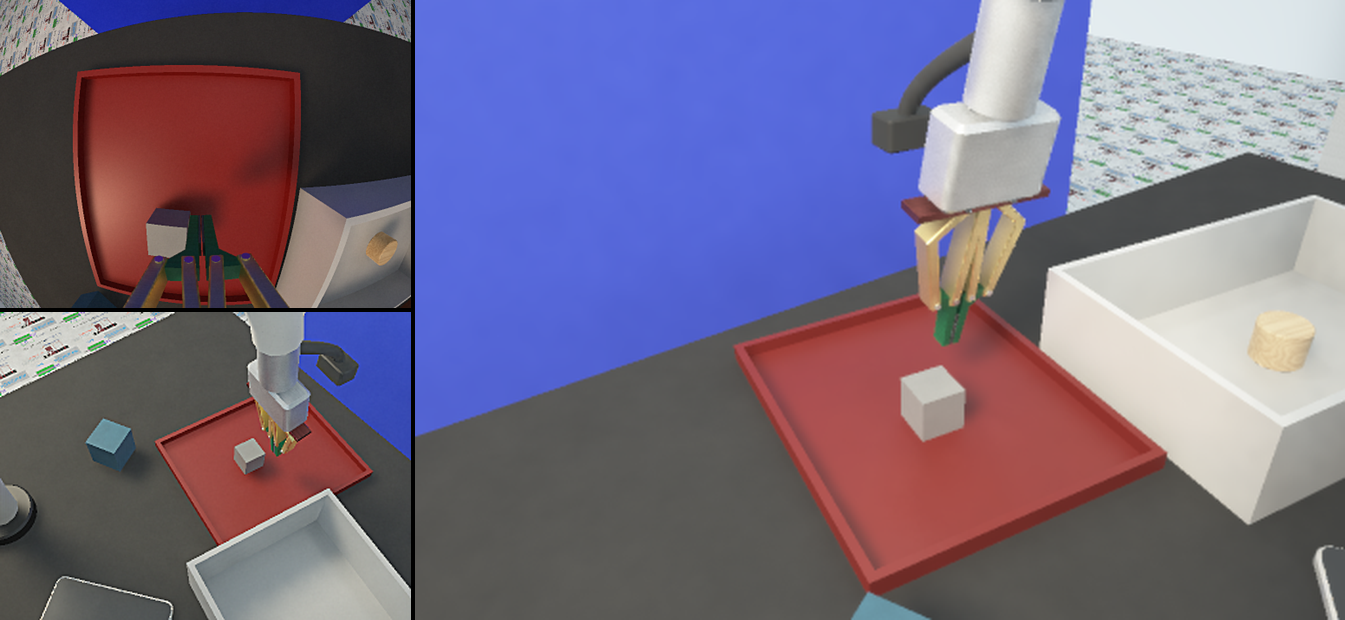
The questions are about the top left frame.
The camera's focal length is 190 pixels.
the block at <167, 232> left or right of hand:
Left
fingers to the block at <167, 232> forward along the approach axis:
1.0 cm
